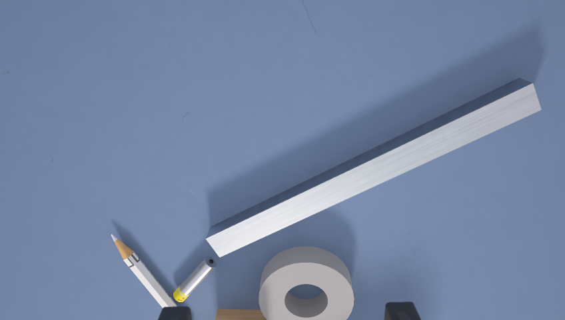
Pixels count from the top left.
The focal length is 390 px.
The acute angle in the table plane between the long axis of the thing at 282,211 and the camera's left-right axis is 29 deg.
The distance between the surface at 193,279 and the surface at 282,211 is 3.7 inches.
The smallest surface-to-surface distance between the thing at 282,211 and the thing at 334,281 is 1.0 inches.
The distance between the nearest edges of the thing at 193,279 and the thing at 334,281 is 1.4 inches.
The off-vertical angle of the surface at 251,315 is 0 deg.
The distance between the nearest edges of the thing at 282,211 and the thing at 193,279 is 0.5 inches.
